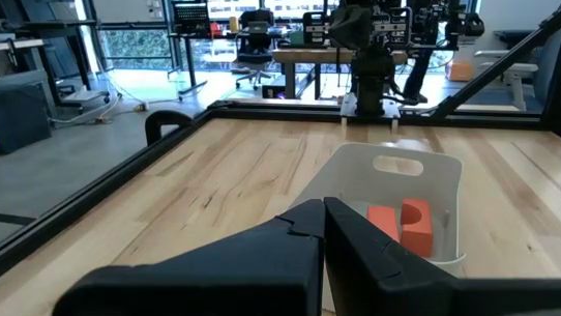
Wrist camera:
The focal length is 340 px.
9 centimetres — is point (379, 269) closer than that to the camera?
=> Yes.
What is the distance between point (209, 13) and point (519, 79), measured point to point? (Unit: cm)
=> 354
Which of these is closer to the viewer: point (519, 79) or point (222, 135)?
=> point (222, 135)
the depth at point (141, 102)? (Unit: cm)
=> 394
